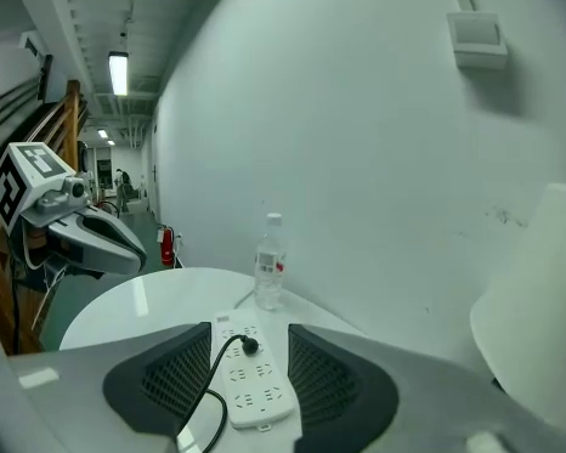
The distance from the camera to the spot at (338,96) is 36 centimeters.
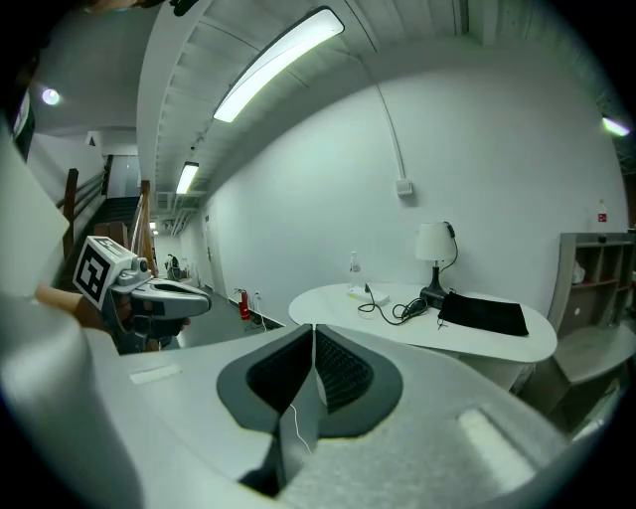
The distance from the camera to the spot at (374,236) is 94 centimeters.
